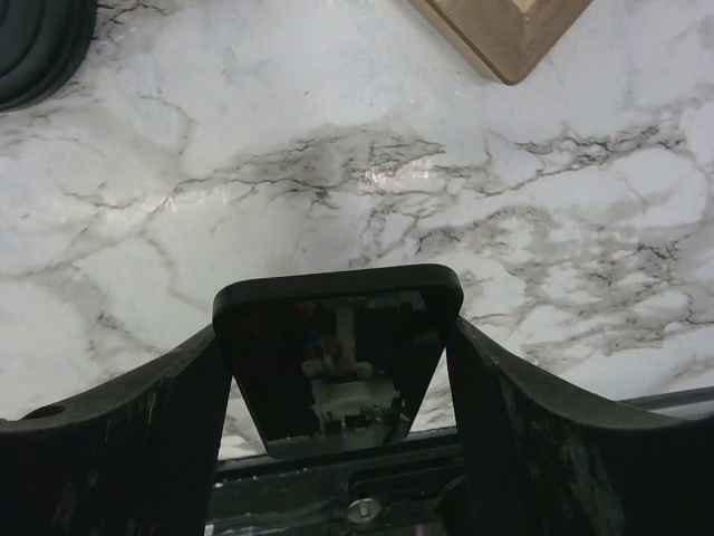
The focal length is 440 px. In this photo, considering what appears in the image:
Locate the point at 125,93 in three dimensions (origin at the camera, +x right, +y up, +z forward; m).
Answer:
(-0.102, 0.077, 0.189)

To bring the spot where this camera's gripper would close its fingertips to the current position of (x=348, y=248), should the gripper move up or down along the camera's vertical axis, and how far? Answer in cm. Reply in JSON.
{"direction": "up", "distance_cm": 3.2}

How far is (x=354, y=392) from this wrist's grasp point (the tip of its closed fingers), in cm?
2.4

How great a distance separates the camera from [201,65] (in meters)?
0.19

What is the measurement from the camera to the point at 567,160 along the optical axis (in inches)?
9.43

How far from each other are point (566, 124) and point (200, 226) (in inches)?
7.79

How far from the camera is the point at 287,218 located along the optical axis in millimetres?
229

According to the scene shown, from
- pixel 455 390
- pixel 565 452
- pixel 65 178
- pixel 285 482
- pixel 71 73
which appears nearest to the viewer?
pixel 565 452

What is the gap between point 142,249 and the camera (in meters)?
0.22

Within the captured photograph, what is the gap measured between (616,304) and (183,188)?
0.926 ft

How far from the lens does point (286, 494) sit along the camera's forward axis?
33.1 centimetres

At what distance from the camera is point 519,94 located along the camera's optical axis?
0.22 meters

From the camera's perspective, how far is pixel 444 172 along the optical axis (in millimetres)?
231

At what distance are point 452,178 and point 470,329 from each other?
0.13 metres

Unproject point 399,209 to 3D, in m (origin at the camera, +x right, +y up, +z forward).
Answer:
(0.022, 0.033, 0.237)

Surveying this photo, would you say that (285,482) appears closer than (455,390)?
No

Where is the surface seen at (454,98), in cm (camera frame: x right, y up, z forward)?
(4.6, 8.4, 21.4)

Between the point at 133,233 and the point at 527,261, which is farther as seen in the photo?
the point at 527,261

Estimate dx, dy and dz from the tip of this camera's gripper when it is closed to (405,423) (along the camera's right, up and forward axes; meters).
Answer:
(0.024, -0.042, 0.027)

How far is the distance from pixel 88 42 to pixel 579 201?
25.5cm

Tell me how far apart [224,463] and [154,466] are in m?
0.25

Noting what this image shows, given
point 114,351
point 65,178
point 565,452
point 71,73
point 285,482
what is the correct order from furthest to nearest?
point 285,482 > point 114,351 > point 65,178 > point 71,73 > point 565,452

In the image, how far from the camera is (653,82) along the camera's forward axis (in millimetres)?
226

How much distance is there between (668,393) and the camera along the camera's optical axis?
35.7cm

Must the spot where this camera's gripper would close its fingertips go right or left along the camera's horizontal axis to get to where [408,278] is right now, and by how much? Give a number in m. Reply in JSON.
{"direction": "right", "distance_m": 0.019}

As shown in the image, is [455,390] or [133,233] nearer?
[455,390]

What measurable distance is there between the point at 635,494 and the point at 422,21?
19.9cm
